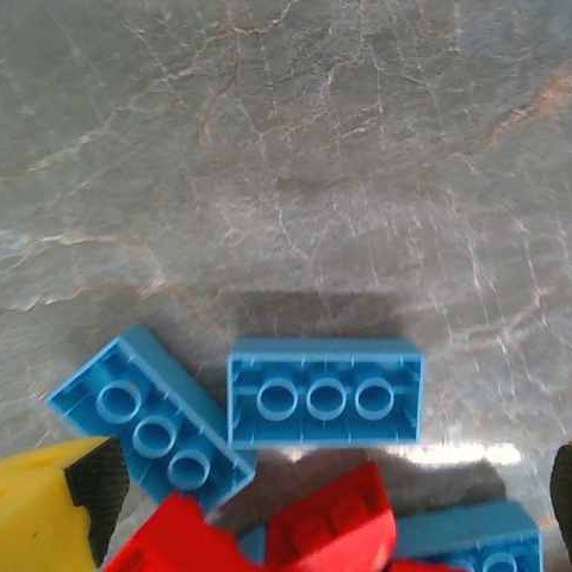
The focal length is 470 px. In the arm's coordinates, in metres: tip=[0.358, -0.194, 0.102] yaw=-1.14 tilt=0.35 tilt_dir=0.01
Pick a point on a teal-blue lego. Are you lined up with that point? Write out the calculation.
Teal-blue lego: at (491, 536)
Where the gripper would land: (314, 369)
Error right in the picture ≈ 0.062 m
Error up in the picture ≈ -0.066 m
Picture right, in the arm's axes = (cos(yaw), sin(yaw)) = (cos(-1.14), sin(-1.14)) = (0.418, -0.909)
Picture up, in the arm's axes = (-sin(yaw), cos(yaw)) = (0.909, 0.418)
Move = error right * picture right + error up * picture up = 0.062 * (0.418, -0.909) + (-0.066) * (0.909, 0.418) = (-0.034, -0.084) m
New position = tip + move = (0.358, -0.194) + (-0.034, -0.084) = (0.324, -0.278) m
Distance to move = sqrt((-0.034)^2 + (-0.084)^2) = 0.091 m
Lined up (within 0.02 m)? 0.091 >= 0.02, so no
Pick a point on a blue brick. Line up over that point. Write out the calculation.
Blue brick: at (134, 396)
Where the gripper would land: (314, 369)
Error right in the picture ≈ -0.057 m
Error up in the picture ≈ -0.005 m
Picture right, in the arm's axes = (cos(yaw), sin(yaw)) = (cos(-1.14), sin(-1.14)) = (0.418, -0.909)
Picture up, in the arm's axes = (-sin(yaw), cos(yaw)) = (0.909, 0.418)
Move = error right * picture right + error up * picture up = -0.057 * (0.418, -0.909) + (-0.005) * (0.909, 0.418) = (-0.028, 0.050) m
New position = tip + move = (0.358, -0.194) + (-0.028, 0.050) = (0.330, -0.144) m
Distance to move = sqrt((-0.028)^2 + 0.050^2) = 0.057 m
Already lined up (within 0.02 m)? 0.057 >= 0.02, so no
